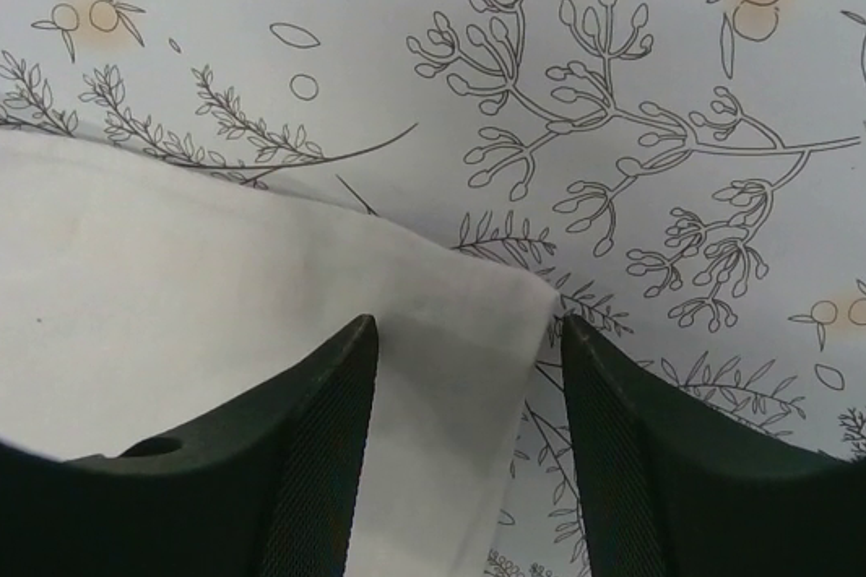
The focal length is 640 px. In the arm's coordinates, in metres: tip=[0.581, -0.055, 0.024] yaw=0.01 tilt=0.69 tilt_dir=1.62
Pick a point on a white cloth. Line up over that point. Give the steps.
White cloth: pixel (132, 290)
Going straight down, the gripper lands at: (468, 322)
Error right in the picture ≈ -0.083 m
Error up in the picture ≈ 0.007 m
Picture right, in the arm's axes = (cos(yaw), sin(yaw)) = (cos(0.01), sin(0.01)) = (1.000, 0.010)
Picture up, in the arm's axes = (-sin(yaw), cos(yaw)) = (-0.010, 1.000)
Move = error right × picture right + error up × picture up = -0.083 × (1.000, 0.010) + 0.007 × (-0.010, 1.000) = (-0.083, 0.006) m
Goal = tip + move = (0.581, -0.055) + (-0.083, 0.006) = (0.498, -0.049) m
Length of the move = √((-0.083)² + 0.006²) = 0.083 m
Lined up already (within 0.02 m)? 0.083 ≥ 0.02, so no
